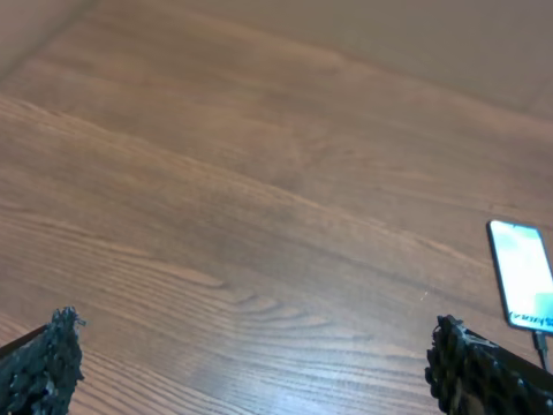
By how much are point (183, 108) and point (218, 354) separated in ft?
1.261

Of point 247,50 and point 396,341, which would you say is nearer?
point 396,341

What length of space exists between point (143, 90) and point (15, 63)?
21.6 cm

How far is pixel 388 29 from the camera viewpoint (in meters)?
0.695

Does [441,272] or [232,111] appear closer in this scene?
[441,272]

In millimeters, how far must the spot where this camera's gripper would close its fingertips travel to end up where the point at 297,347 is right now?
347

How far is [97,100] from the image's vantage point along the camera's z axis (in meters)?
0.578

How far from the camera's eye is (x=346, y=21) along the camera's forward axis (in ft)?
2.310

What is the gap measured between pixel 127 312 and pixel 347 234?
29.4 cm

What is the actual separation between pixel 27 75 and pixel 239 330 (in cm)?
53.2

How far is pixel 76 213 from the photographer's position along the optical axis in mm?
464

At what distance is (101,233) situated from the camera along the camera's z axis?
1.495 ft

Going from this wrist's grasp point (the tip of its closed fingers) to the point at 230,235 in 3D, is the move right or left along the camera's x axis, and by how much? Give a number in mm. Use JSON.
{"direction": "left", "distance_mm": 54}

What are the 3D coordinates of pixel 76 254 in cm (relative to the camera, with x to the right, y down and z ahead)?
(-23.9, 5.6, 43.5)

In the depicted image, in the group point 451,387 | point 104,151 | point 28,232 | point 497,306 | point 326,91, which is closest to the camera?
point 451,387

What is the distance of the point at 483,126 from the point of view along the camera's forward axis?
694mm

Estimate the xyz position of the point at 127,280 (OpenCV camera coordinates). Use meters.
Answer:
(-0.174, 0.085, 0.428)

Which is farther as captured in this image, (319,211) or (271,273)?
(319,211)

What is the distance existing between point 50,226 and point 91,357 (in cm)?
17.5

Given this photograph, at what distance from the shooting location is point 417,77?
0.748 metres

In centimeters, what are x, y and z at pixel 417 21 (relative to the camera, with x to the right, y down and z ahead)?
(24.9, -33.0, 67.1)

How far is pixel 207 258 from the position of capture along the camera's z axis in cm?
46.0

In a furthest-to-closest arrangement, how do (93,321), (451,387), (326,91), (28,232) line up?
(326,91), (28,232), (93,321), (451,387)

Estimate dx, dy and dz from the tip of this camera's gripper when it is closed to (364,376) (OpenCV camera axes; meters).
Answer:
(0.102, 0.152, 0.319)

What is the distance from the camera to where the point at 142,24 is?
71.0cm

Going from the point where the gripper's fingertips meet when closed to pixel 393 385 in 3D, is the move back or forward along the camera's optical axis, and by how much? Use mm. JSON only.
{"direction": "forward", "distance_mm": 318}

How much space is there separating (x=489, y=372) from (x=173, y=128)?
0.555m
